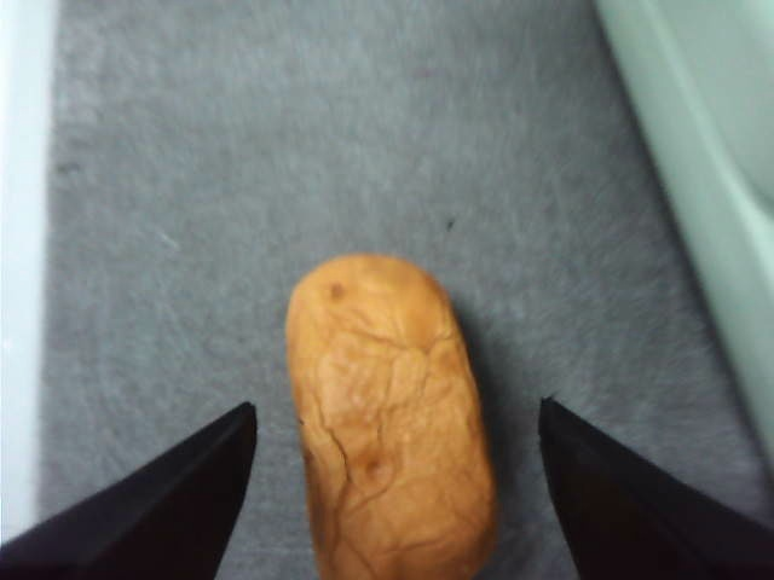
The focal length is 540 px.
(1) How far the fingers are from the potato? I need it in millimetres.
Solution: 6
